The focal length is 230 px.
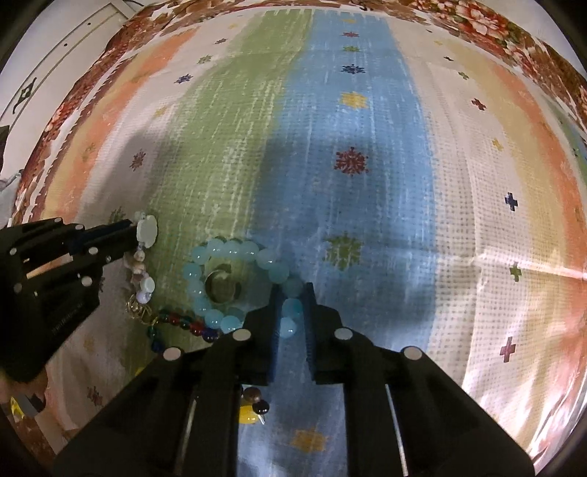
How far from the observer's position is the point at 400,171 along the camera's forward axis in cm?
13.2

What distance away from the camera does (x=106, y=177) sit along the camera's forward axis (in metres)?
0.169

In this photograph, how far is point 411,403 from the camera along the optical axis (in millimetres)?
44

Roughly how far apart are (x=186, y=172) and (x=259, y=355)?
0.140 meters

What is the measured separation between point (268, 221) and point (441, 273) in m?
0.110

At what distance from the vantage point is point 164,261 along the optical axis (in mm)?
137

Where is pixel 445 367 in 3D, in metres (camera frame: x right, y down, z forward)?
(0.091, 0.077, 0.095)

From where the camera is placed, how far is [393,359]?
66 mm

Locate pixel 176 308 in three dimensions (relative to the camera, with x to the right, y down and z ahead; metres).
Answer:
(-0.076, 0.046, 0.128)

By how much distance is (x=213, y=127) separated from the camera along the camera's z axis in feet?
0.533

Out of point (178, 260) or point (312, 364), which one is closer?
point (312, 364)

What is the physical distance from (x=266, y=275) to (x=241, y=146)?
94mm

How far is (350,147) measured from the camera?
141mm

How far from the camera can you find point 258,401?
9.9 cm

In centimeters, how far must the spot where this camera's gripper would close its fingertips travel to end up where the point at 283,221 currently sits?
4.7

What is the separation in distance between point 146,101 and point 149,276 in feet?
0.728

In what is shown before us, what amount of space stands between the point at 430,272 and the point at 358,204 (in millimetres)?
60

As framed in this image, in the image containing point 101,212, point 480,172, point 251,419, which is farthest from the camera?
point 101,212

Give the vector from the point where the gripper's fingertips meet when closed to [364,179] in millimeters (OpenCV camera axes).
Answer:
(43, -73, 4)

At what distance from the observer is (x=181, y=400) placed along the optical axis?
50 millimetres

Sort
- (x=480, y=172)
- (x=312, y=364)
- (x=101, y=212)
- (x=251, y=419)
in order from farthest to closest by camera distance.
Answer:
1. (x=101, y=212)
2. (x=480, y=172)
3. (x=251, y=419)
4. (x=312, y=364)

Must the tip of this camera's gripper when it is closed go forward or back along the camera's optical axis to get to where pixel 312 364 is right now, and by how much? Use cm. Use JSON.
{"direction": "back", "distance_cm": 5.6}

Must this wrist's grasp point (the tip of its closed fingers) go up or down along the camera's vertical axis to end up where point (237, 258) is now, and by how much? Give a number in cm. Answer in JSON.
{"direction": "up", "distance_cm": 2.4}

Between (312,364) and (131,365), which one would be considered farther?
(131,365)

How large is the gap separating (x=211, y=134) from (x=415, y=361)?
7.66 inches

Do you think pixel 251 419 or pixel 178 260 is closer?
pixel 251 419

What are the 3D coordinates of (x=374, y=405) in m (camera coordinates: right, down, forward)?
(0.022, 0.045, 0.045)
